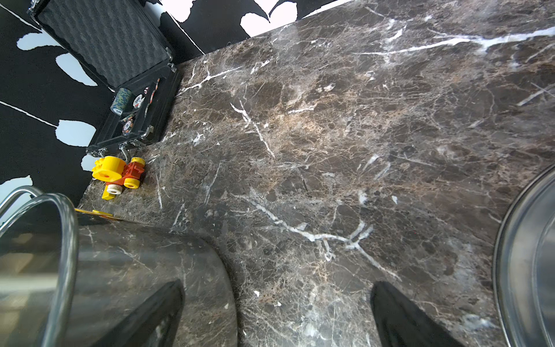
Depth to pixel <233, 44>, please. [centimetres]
47.8 centimetres
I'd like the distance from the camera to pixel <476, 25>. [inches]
8.9 inches
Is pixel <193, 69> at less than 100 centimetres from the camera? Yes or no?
Yes
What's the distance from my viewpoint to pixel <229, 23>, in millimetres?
462 millimetres
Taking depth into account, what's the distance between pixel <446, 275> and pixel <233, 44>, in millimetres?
554 millimetres
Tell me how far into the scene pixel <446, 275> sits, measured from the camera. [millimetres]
164 millimetres
